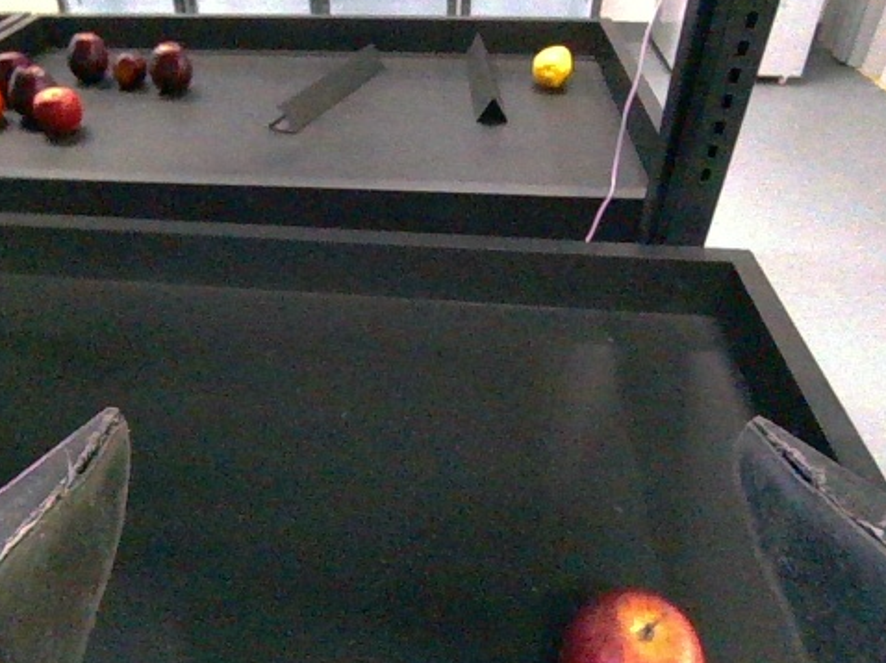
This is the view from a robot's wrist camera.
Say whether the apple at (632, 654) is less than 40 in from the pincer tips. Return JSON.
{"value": true}

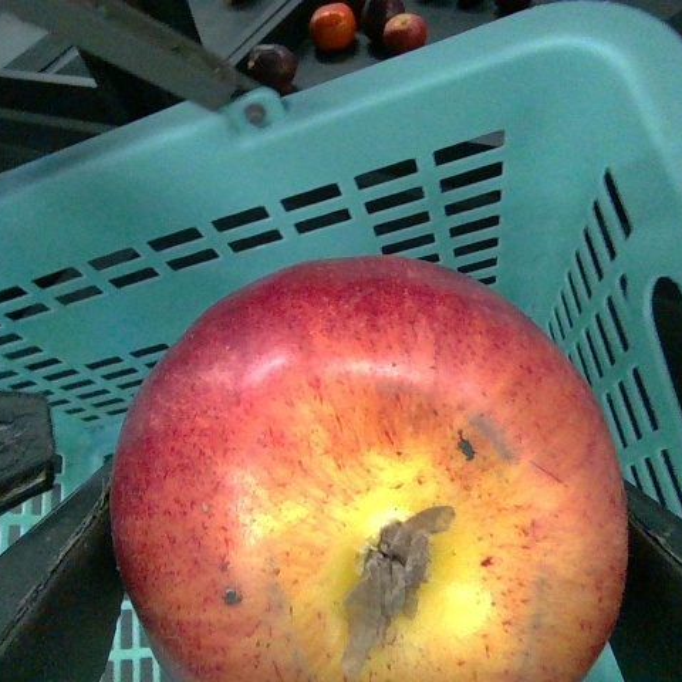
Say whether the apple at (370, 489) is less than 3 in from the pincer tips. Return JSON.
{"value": true}

